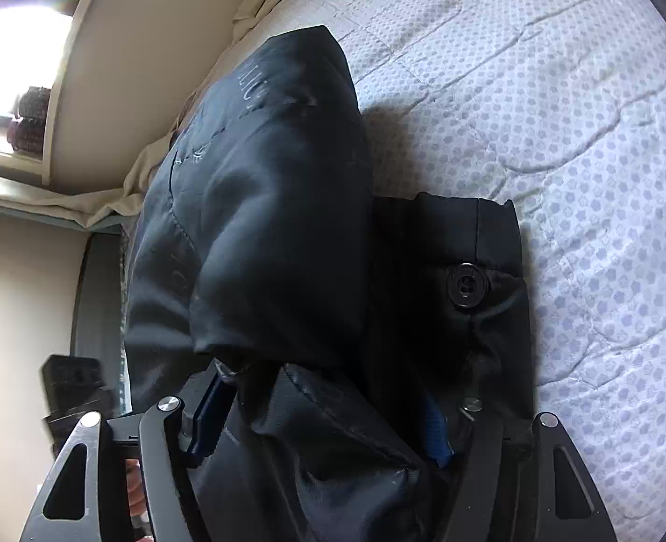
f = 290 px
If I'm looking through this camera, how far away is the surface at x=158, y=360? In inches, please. 4.8 in.
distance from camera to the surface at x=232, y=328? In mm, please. 76 mm.
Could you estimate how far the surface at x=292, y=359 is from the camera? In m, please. 0.077 m.
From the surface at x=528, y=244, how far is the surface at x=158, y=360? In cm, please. 17.5 cm.
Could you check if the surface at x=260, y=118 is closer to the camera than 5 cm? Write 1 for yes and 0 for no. 0
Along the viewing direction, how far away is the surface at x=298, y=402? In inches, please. 2.8 in.
